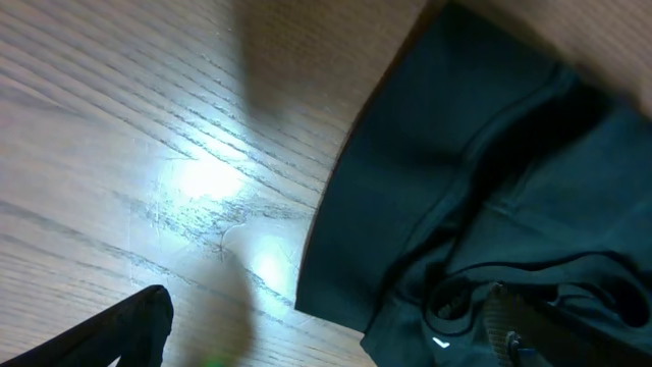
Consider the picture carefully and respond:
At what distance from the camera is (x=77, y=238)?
0.602 ft

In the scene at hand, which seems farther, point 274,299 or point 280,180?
point 274,299

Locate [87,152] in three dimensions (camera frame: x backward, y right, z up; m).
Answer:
(-0.166, -0.122, 0.016)

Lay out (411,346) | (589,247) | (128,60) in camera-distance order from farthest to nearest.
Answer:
(411,346), (589,247), (128,60)

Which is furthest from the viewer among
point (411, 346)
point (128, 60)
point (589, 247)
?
point (411, 346)

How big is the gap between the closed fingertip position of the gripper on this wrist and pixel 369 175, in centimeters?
10.0

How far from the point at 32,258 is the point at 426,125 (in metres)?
0.232

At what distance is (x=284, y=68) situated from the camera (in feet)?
0.531

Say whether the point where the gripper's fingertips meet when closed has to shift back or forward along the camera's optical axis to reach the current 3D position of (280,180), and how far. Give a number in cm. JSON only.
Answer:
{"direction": "forward", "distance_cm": 8.9}

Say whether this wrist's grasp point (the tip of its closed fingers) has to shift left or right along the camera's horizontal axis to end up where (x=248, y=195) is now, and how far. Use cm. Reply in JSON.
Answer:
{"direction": "left", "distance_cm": 4.4}

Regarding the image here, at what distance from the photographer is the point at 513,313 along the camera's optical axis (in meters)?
0.082

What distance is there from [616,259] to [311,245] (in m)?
0.183

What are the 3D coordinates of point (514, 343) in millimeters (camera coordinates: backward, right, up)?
(-82, 47, -40)

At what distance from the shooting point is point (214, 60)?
157 mm

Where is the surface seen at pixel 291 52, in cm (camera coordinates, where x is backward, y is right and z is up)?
(-15.9, -1.7, 6.4)

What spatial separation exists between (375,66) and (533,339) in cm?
13.4

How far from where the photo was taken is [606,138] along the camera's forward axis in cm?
15.7

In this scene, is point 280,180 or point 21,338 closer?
point 280,180

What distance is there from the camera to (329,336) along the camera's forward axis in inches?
9.13

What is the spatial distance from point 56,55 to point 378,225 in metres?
0.180

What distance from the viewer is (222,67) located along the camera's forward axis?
0.520ft

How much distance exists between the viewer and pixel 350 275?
0.671 feet

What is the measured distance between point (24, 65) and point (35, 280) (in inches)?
4.81

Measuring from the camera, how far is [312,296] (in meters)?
0.209

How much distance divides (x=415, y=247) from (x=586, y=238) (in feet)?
0.302

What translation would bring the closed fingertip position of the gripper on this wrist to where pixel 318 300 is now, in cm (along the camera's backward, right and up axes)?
(-11.5, -0.5, -4.0)
